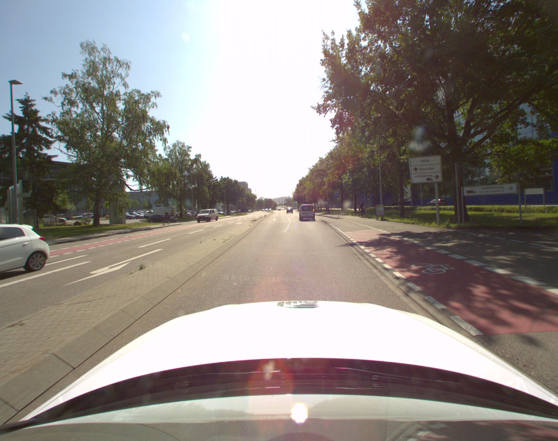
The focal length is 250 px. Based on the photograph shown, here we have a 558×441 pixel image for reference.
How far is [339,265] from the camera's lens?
20.9 feet

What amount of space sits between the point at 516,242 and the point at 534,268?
3.02 metres

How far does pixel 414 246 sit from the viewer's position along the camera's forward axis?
8.13m

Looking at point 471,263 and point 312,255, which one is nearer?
point 471,263

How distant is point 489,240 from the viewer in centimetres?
770

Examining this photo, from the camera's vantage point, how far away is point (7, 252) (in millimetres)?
7267

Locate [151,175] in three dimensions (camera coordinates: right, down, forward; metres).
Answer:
(-14.14, -5.02, 28.92)

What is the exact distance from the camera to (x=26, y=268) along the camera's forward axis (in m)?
7.85

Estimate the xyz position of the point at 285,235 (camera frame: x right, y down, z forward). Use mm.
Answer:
(406, 759, 13654)

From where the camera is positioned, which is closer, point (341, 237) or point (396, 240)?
point (396, 240)

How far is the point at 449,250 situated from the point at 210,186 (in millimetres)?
55400

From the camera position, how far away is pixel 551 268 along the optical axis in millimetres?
4553

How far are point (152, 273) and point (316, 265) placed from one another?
373 cm

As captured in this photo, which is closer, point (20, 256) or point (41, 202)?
point (20, 256)

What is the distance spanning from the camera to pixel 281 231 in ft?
51.3

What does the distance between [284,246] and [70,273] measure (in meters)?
6.32

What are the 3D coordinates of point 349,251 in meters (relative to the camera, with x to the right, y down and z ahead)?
(2.37, 1.01, 8.26)

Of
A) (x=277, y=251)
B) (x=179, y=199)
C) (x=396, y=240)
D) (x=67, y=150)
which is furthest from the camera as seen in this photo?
(x=179, y=199)

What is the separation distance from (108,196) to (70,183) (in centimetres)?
413

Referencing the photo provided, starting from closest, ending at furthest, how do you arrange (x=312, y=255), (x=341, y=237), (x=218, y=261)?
(x=218, y=261) → (x=312, y=255) → (x=341, y=237)

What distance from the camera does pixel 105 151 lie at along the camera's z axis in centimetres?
3131

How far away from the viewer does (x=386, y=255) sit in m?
7.15

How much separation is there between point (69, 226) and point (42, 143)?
32.1 feet
